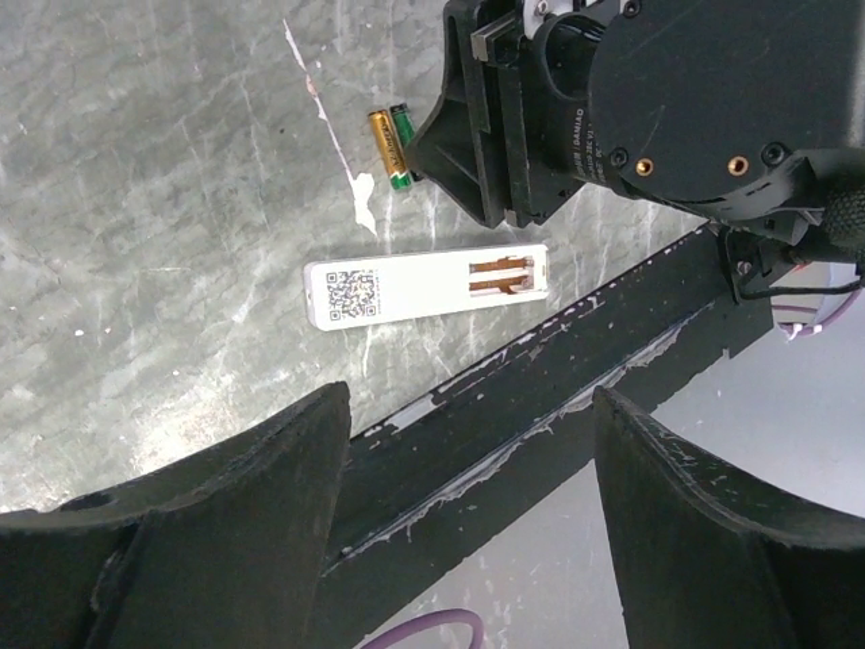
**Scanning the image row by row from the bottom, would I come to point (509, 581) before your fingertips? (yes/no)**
Yes.

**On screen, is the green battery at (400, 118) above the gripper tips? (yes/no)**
Yes.

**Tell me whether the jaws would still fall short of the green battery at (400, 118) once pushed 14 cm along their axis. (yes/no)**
Yes.

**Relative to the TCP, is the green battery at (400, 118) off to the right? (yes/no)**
No.

